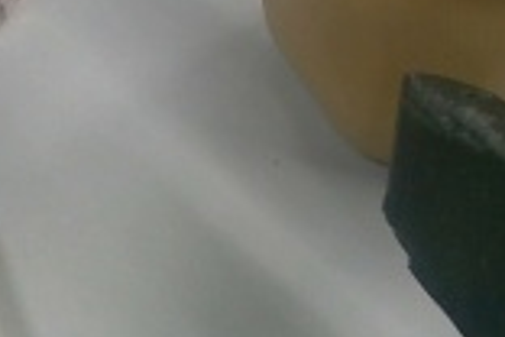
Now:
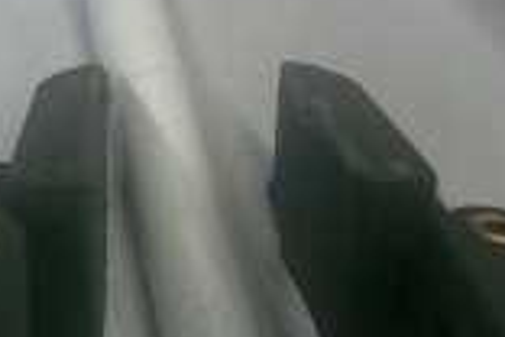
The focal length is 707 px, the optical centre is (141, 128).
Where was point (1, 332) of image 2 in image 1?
on the gripper
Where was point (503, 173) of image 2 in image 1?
[241, 290]
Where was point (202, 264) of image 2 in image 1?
out of view
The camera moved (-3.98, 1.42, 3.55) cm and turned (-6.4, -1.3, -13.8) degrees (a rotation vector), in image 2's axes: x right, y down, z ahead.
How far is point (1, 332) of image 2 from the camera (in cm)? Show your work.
Match in image 1: it moves with the camera, so can't triangulate
Estimated depth: about 5.6 cm
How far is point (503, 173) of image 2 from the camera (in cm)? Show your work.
Match in image 1: (241, 290)
Lens distortion: small
With the camera's turn undone = (241, 290) rotated by (6.4, 1.3, 13.8) degrees = (224, 230)
Disparity in x = 224 - 503 = -279 px
Pixels from centre = 224 - 141 = 83 px
Depth = (focal length * move right - pixels from centre * move ahead) / disparity = (707 * (-3.98) - 83 * 3.55) / (-279) = (-2813.86 - 294.65) / (-279) = -3108.51 / (-279) = 11.1 cm
